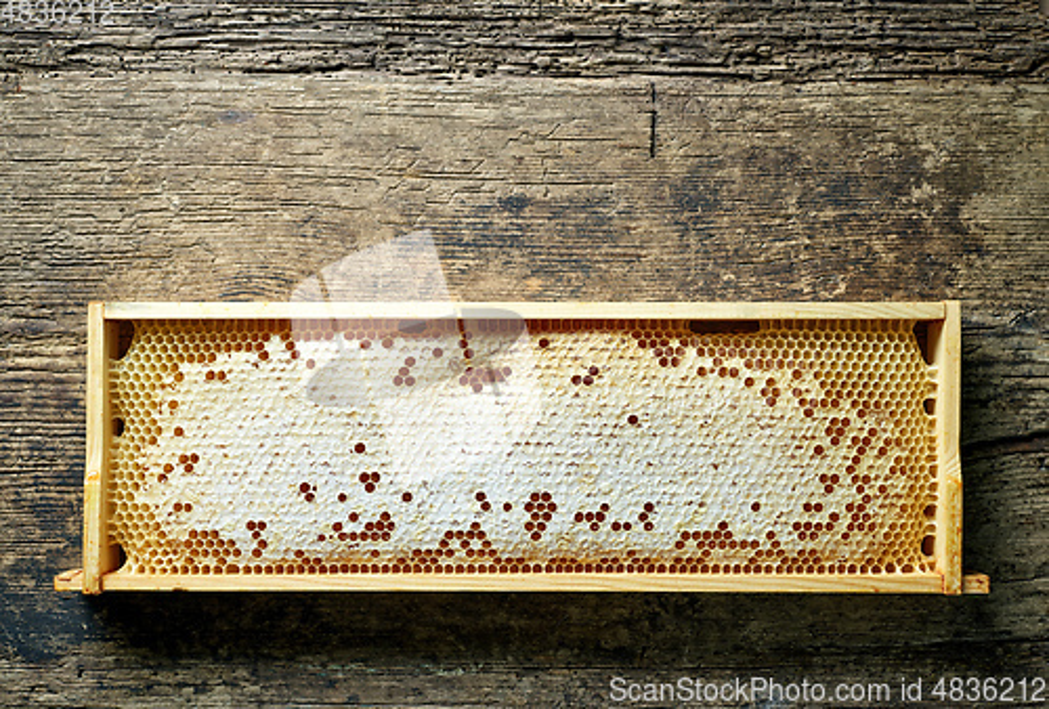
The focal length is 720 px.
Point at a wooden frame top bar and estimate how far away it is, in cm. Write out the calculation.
Pixel: (527, 309)
Edges: (105, 309), (943, 309)
Size in pixels = 943 − 105 = 838 px
True size ≈ 43.0 cm
Depth = focal length × true size / size in pixels = 720 × 43.0 / 838 = 36.9 cm
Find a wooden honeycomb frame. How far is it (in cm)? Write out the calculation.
Pixel: (540, 573)
Edges: (87, 466), (955, 454)
Size in pixels = √((955 − 87)² + (466 − 454)²) = 868 px
True size ≈ 45.0 cm
Depth = focal length × true size / size in pixels = 720 × 45.0 / 868 = 37.3 cm
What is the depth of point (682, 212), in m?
0.423
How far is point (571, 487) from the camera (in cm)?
38.6
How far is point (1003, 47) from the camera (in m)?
0.427
